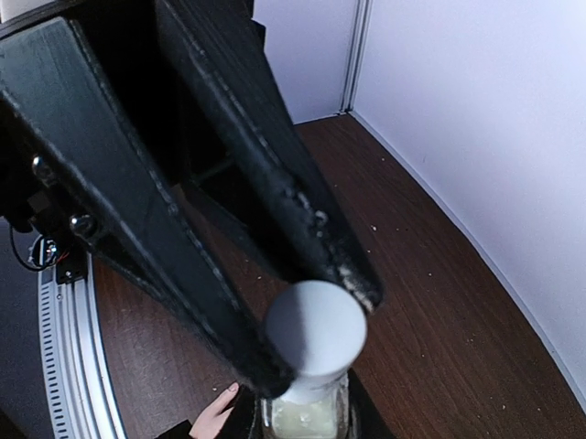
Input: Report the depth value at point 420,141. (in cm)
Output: About 67.0 cm.
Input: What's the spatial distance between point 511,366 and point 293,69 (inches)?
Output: About 31.4 in.
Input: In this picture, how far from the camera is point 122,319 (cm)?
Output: About 43.2 cm.
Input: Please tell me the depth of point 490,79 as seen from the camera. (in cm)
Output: About 45.0 cm.
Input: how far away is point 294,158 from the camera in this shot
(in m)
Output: About 0.048 m.
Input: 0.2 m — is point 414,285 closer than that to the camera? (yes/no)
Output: No.
